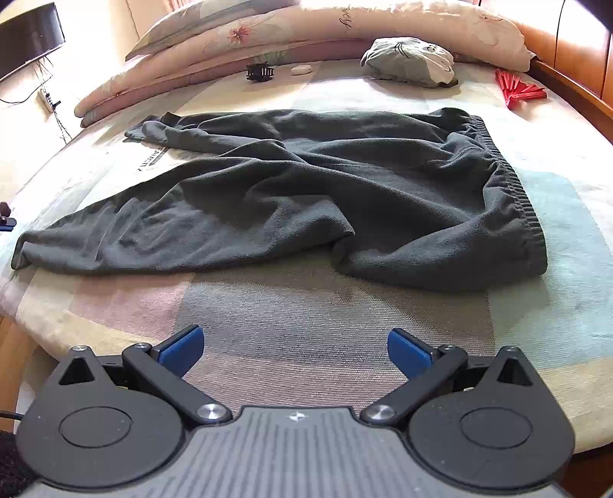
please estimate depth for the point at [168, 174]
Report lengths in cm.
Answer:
It's roughly 33.6 cm from the lens.
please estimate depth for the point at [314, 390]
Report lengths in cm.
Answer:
It's roughly 16.4 cm from the lens.
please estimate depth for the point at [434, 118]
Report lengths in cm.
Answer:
It's roughly 30.5 cm from the lens.
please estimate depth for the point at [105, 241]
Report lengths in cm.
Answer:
It's roughly 28.8 cm from the lens.
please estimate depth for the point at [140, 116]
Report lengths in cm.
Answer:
It's roughly 72.2 cm from the lens.
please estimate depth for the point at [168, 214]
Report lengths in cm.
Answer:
It's roughly 29.6 cm from the lens.
